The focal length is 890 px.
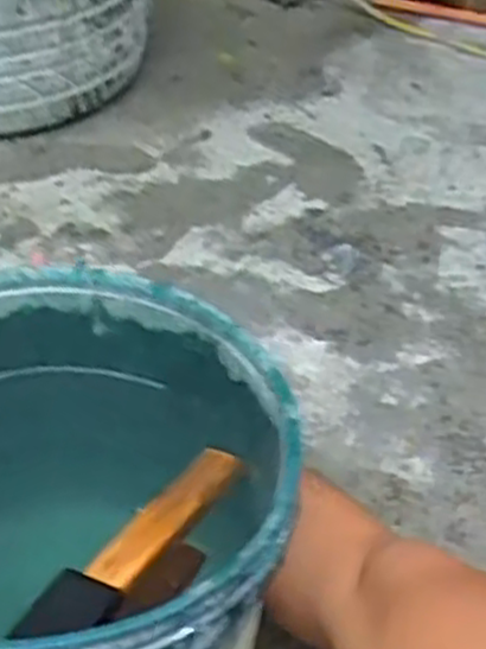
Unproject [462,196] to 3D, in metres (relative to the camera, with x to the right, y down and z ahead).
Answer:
(0.328, -0.187, 1.379)

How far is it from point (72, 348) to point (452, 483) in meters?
0.463

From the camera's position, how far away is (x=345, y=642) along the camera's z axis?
59.8 cm

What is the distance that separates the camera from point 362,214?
1.336 m

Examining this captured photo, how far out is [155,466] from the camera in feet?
2.338

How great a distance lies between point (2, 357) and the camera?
2.177 feet

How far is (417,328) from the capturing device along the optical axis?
1123mm

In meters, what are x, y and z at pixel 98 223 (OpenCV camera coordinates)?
(-0.200, -0.137, 1.286)

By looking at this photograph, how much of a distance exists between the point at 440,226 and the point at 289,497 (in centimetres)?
90.0

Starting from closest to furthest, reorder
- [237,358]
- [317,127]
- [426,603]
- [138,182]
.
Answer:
[426,603] < [237,358] < [138,182] < [317,127]

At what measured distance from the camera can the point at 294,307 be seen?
1.150 metres

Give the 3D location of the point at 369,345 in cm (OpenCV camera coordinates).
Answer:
(15.4, 2.7, 110.1)

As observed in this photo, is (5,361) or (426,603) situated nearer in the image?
(426,603)

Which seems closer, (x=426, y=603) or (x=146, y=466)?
(x=426, y=603)

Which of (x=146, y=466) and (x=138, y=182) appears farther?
(x=138, y=182)

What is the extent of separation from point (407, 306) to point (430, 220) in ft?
0.711

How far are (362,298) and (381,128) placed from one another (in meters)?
0.481

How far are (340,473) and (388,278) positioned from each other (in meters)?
0.361

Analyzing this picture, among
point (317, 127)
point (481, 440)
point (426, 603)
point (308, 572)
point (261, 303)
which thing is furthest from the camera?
point (317, 127)

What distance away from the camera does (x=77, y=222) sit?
50.61 inches

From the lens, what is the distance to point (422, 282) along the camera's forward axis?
1.206 metres

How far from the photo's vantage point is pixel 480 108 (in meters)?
1.605

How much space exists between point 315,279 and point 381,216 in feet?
0.624
